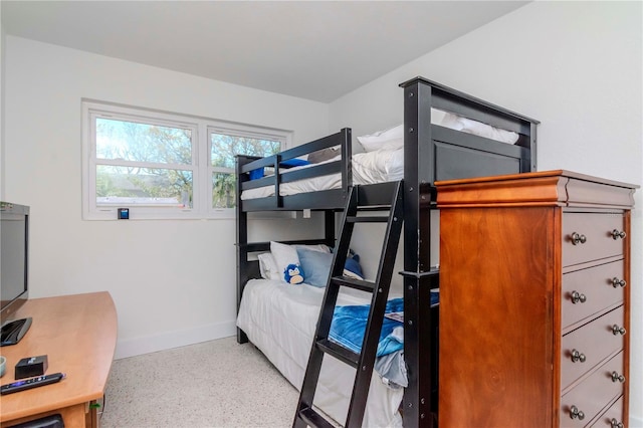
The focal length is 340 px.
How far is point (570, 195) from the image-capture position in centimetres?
107

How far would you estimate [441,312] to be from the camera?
1324mm

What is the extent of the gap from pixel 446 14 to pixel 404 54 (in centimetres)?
55

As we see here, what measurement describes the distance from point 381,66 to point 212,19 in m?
1.41

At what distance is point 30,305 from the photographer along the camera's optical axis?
1964 millimetres

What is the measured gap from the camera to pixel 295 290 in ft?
8.34

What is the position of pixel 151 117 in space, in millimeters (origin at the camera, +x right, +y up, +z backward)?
(-1482, 843, -2920)

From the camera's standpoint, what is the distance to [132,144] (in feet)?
9.44

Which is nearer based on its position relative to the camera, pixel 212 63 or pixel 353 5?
pixel 353 5

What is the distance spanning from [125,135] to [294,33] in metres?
1.67

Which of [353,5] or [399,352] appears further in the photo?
[353,5]

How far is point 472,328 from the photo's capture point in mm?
1224

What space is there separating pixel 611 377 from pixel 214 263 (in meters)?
2.84

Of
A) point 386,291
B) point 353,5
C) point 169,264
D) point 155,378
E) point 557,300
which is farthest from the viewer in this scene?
point 169,264

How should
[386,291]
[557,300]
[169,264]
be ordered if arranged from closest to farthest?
1. [557,300]
2. [386,291]
3. [169,264]

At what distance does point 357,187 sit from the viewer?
1.67m

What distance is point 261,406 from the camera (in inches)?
80.1

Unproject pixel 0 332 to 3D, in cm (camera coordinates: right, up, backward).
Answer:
(-135, -50, -142)

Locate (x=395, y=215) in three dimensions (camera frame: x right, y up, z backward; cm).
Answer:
(30, -1, -137)

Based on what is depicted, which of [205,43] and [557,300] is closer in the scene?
[557,300]

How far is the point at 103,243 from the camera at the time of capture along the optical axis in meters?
2.68

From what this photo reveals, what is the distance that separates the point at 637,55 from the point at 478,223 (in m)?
1.33

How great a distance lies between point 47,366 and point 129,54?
2372 millimetres
